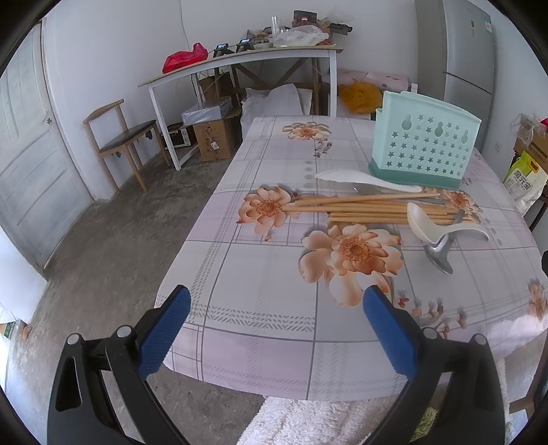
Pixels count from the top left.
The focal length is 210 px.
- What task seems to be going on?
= Sorting or putting away kitchen utensils
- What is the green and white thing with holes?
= A plastic basket
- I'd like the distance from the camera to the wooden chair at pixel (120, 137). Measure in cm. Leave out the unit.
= 114.4
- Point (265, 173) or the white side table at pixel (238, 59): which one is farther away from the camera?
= white side table at pixel (238, 59)
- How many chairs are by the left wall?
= There is one chair by the left wall.
